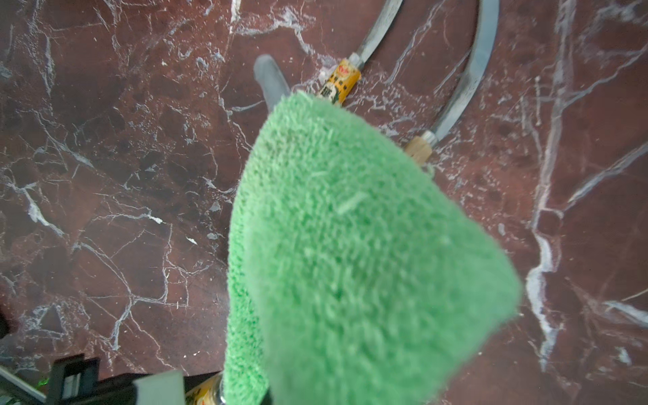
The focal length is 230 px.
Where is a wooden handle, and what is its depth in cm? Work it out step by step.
Location: (417, 149)
Endpoints: (410, 141), (427, 158)
Size in pixels = sqrt((427 - 410)^2 + (158 - 141)^2) = 24 px
True size: about 2.0 cm
Distance from the camera = focal length * true size / size in pixels = 230 * 2.0 / 24 = 19.2 cm
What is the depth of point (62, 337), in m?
0.323
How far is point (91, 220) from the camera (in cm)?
29.5
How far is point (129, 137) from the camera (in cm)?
27.3
